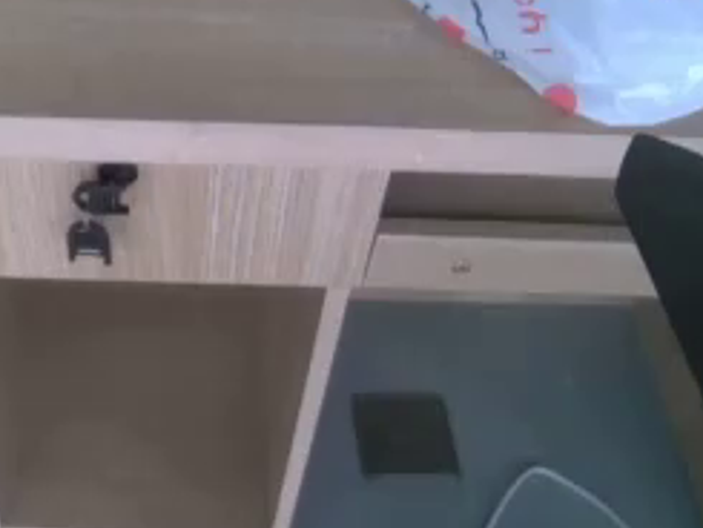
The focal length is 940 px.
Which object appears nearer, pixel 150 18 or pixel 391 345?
pixel 150 18

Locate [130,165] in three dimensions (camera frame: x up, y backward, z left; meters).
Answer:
(0.051, -0.478, 0.115)

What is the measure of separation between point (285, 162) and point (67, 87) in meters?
0.117

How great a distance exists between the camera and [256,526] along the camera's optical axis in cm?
94.0

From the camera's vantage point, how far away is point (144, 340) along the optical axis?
1026 millimetres

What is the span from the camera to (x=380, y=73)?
0.498 metres

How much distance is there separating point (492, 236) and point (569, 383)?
716 millimetres

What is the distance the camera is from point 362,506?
3.596 feet

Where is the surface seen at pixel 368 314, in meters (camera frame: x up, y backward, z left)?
(-0.066, -1.246, -0.018)

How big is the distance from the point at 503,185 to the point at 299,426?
293 mm

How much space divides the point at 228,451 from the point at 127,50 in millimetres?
584

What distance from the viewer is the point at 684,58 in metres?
0.442

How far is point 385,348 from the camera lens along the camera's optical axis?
1.210m

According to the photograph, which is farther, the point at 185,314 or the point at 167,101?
the point at 185,314

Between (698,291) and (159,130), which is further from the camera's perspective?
(159,130)

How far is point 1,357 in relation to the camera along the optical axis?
81.1 cm

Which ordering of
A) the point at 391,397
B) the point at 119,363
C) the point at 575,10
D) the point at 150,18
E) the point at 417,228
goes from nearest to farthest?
the point at 575,10
the point at 150,18
the point at 417,228
the point at 119,363
the point at 391,397

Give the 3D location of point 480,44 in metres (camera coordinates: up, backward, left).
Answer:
(0.110, -0.490, -0.063)

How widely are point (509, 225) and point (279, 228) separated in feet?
0.435

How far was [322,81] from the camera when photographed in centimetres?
48.7

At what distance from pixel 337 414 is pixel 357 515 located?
122 mm

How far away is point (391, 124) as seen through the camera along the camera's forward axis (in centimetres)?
47.3

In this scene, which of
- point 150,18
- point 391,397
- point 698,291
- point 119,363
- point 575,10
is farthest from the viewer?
point 391,397
